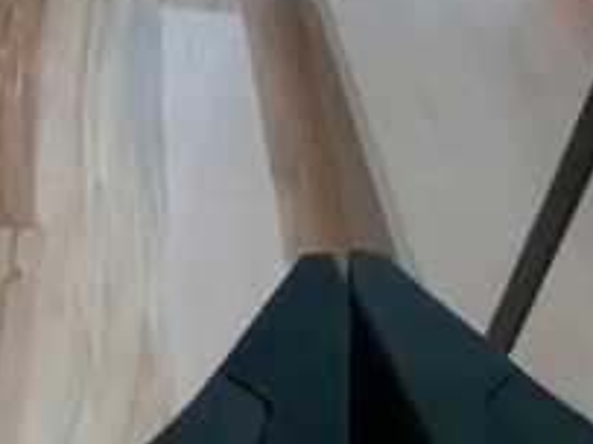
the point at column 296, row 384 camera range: 0.073 m.
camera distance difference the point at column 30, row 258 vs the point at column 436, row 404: 0.259 m.
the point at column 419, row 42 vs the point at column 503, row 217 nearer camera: The point at column 503, row 217.
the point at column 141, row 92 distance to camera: 0.425 m.
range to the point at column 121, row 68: 0.437 m.
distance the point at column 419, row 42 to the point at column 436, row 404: 0.362 m.
